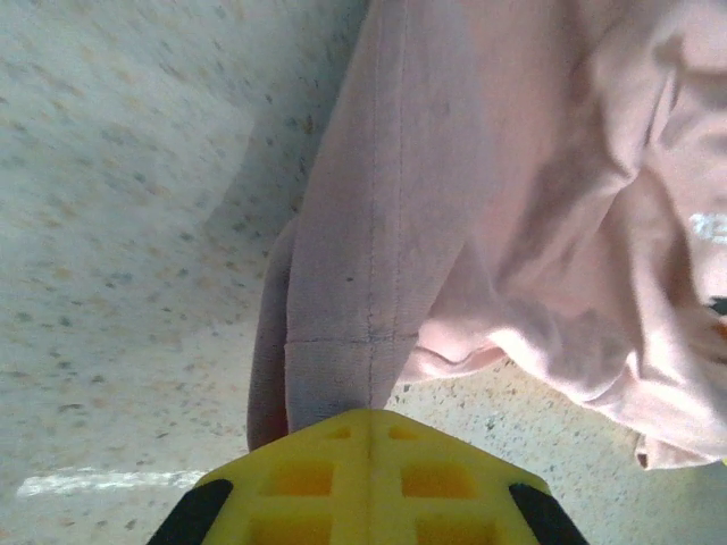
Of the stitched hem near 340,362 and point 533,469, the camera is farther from point 533,469.
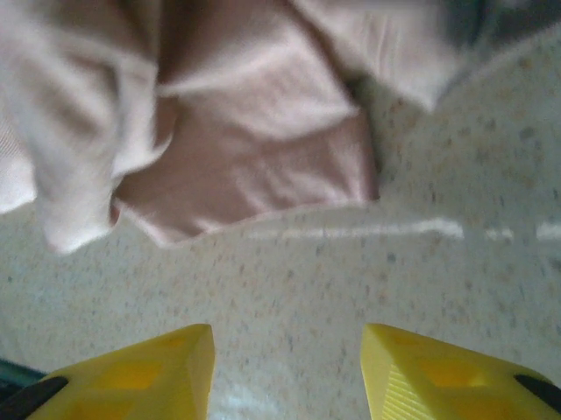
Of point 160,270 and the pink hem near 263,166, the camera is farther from point 160,270.
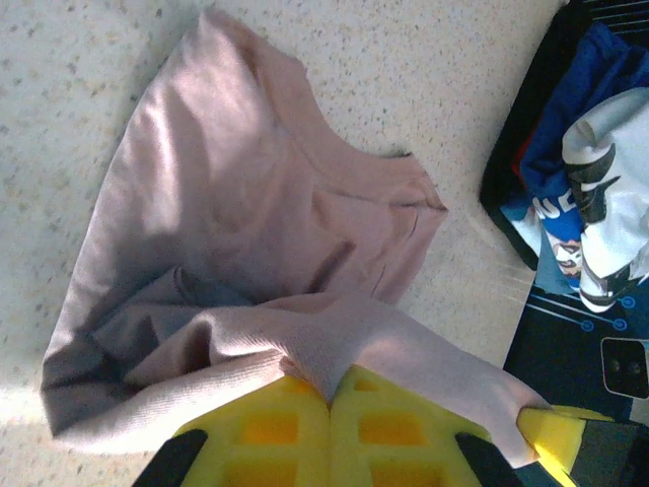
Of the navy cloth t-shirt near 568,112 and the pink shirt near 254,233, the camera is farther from the navy cloth t-shirt.
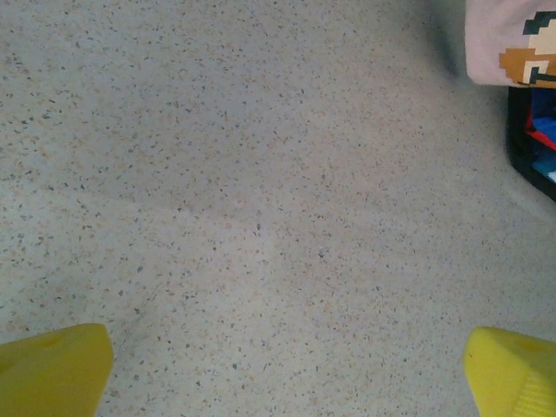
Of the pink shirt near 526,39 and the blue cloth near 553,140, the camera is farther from the blue cloth.
